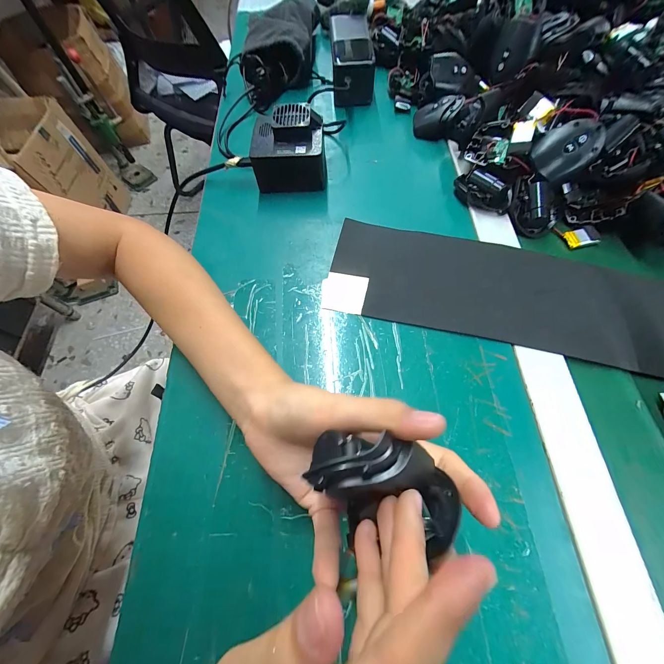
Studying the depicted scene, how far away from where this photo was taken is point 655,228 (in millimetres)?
278

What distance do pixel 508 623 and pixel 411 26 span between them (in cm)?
66.3

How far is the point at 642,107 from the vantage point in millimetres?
285

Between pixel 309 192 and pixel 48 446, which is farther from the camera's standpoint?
pixel 309 192

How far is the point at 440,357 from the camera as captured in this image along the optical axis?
0.837ft

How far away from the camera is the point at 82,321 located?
1.080 meters

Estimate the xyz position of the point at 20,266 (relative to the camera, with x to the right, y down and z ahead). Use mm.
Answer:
(-208, -43, 196)

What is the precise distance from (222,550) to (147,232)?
0.856ft

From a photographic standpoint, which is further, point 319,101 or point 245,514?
point 319,101

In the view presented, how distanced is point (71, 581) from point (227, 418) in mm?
238

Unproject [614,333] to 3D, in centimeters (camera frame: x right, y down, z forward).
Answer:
(25.0, 0.2, 26.0)

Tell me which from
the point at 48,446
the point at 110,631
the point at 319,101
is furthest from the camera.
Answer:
the point at 319,101

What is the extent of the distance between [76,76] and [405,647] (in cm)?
175.3

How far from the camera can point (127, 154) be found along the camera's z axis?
133.6 cm

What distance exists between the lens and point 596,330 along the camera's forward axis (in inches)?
10.33

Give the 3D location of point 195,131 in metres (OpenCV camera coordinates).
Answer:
(-0.438, -0.645, 0.945)

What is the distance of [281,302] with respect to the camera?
0.938 feet

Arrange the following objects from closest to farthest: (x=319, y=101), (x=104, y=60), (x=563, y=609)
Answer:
(x=563, y=609) < (x=319, y=101) < (x=104, y=60)

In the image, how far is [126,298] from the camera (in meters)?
1.133

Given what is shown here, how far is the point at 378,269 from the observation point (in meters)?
0.285

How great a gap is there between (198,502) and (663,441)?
36.2 centimetres

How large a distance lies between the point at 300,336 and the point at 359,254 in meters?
0.102

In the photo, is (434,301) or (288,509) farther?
(434,301)
